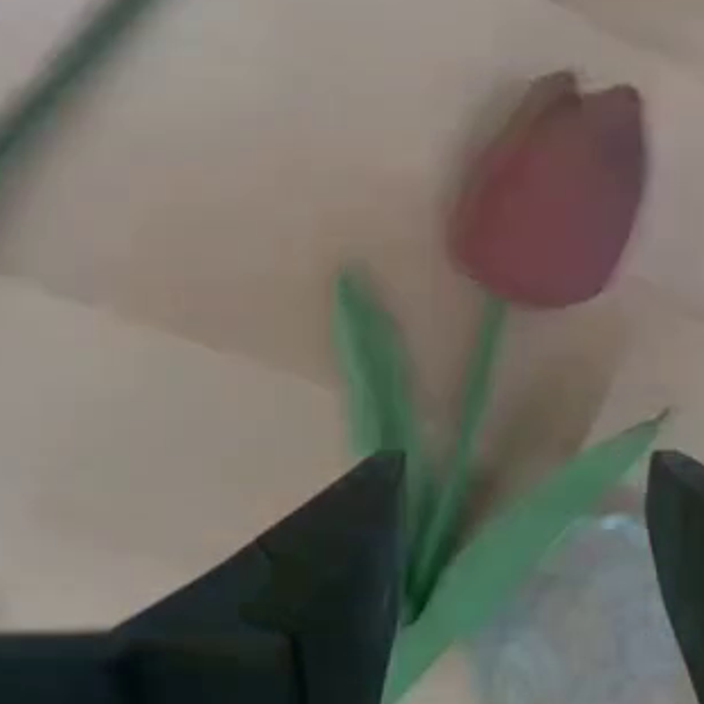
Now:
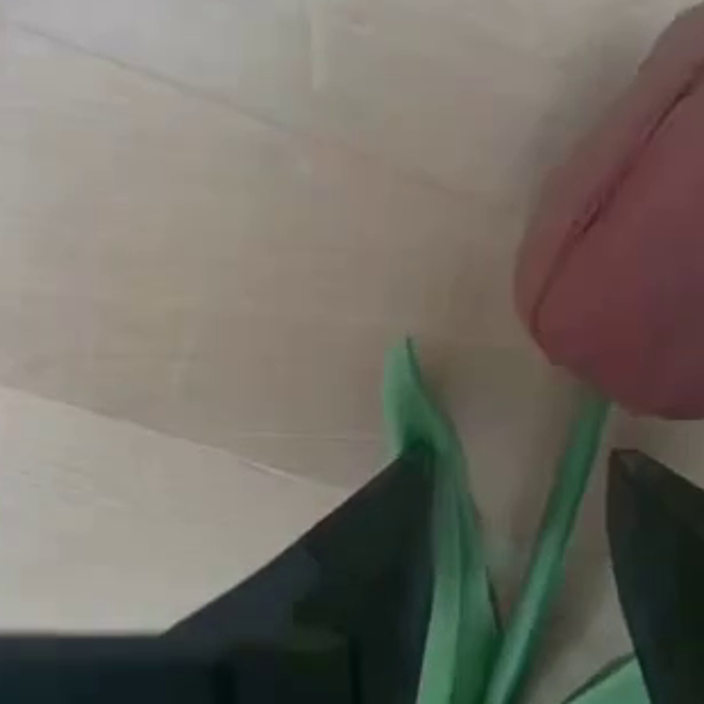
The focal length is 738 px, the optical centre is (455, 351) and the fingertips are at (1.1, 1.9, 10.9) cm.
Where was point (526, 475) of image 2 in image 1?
[448, 345]
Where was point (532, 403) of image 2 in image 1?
[448, 293]
